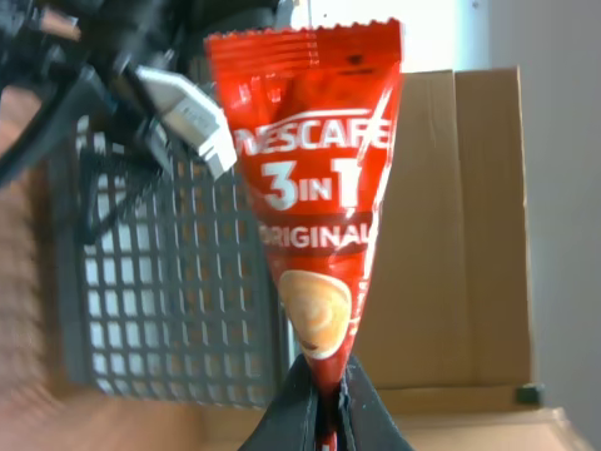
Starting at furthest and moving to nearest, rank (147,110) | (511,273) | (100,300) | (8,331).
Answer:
(511,273) → (100,300) → (8,331) → (147,110)

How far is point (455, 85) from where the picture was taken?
0.835 meters

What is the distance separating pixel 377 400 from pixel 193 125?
0.218 metres

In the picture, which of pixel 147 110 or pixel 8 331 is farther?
pixel 8 331

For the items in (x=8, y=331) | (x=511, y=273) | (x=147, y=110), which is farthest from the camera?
(x=511, y=273)

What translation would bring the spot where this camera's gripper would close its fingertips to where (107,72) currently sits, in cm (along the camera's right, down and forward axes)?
(-11.7, -12.2, 14.4)

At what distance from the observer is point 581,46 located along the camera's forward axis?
1.954 m

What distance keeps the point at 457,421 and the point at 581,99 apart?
1884mm

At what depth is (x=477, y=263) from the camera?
2.792 feet

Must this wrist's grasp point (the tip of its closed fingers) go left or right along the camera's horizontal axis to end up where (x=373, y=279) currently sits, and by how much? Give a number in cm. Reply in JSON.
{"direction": "right", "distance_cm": 15.6}

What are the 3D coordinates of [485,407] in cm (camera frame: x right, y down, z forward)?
(41.5, 40.9, 88.2)

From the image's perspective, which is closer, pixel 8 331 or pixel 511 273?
pixel 8 331

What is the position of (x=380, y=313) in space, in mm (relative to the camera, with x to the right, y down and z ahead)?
(177, 195, 890)

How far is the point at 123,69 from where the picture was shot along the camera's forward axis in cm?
24.6

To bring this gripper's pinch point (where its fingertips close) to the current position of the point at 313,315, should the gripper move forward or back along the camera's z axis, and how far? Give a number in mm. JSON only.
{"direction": "back", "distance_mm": 24}

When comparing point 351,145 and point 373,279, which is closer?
point 351,145

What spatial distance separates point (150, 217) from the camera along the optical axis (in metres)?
0.451

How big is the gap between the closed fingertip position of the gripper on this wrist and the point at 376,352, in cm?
85.8

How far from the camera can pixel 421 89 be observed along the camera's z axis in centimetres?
84.1

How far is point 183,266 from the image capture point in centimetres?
44.5

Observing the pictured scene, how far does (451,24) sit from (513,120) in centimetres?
150.5

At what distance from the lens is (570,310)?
2.063 m

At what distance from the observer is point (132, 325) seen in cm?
46.3

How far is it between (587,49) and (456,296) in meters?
1.883

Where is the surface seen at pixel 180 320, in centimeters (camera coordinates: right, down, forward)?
(-12.9, 10.3, 45.0)

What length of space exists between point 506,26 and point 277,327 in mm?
2226

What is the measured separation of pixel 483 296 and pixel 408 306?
16.3cm
